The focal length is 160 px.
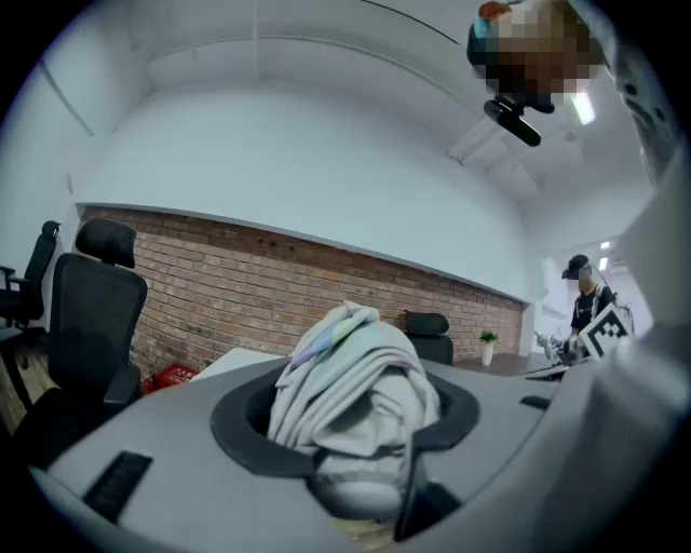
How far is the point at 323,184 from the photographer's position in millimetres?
924

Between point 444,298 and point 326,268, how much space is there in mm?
994

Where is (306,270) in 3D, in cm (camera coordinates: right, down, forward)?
(-24.5, -3.3, 96.1)

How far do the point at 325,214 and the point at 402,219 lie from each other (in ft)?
1.72

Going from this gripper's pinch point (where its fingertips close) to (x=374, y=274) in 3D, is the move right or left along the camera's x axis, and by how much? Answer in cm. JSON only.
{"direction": "right", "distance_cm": 17.3}

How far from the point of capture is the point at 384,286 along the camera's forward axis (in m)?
1.09

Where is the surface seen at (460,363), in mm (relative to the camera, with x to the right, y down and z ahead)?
(951, 734, 1113)

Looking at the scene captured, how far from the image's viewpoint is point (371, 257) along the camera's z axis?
1097mm

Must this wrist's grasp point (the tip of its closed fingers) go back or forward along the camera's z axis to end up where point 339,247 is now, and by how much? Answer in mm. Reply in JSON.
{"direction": "forward", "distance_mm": 874}

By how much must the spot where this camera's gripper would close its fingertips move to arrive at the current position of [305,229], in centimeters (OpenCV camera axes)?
(-23.6, -30.7, 74.2)

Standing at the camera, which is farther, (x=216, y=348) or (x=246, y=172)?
(x=246, y=172)

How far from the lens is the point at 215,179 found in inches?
29.12

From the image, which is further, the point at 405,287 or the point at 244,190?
the point at 405,287

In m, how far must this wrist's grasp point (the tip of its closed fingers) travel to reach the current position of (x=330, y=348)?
0.04

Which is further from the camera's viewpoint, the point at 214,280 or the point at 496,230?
the point at 496,230

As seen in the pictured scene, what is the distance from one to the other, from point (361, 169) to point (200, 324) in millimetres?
1429

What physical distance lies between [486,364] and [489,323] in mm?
592

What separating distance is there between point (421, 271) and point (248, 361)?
4.140 ft

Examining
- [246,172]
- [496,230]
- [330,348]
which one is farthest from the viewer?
[496,230]

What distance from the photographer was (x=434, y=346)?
3.192ft

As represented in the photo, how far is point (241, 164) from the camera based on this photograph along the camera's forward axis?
2.611ft

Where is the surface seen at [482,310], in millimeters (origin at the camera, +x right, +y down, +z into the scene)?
(1389, 355, 1384)

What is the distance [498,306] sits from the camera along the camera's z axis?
1.50 meters

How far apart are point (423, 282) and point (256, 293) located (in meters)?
1.16

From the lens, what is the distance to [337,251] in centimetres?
103.5

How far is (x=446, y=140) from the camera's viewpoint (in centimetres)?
147.9

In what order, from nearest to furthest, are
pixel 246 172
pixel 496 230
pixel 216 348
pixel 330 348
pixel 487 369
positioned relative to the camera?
pixel 330 348
pixel 216 348
pixel 246 172
pixel 487 369
pixel 496 230
